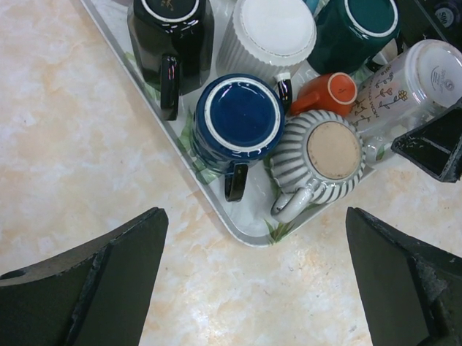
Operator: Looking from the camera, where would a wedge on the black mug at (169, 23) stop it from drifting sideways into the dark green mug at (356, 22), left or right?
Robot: right
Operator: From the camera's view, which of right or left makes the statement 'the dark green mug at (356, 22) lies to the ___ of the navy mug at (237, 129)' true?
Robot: right
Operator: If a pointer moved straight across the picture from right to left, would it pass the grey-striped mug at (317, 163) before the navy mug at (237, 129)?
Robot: yes
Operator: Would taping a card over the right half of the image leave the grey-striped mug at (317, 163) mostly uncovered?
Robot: no
